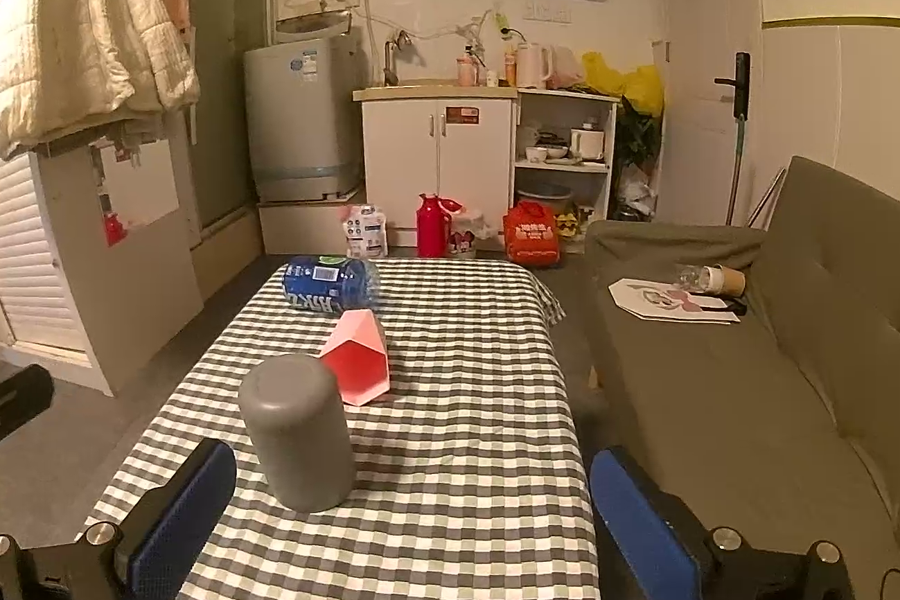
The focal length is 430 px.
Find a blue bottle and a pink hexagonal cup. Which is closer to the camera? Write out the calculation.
Blue bottle: at (329, 285), depth: about 50.2 cm
Pink hexagonal cup: at (355, 353), depth: about 37.0 cm
Compare the depths: 37.0 < 50.2
Closer to the camera: pink hexagonal cup
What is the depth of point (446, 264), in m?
0.66
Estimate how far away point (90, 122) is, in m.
0.77
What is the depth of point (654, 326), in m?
0.86
